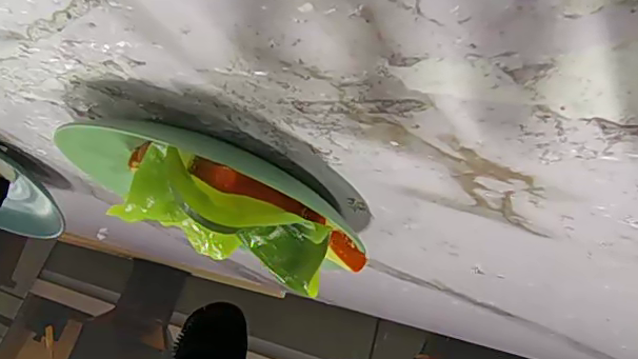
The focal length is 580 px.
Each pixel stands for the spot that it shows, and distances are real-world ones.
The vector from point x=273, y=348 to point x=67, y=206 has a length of 12 inches.
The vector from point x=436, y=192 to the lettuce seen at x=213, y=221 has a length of 4 inches.
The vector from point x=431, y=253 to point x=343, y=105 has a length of 6 inches.
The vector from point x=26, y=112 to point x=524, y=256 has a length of 12 inches.
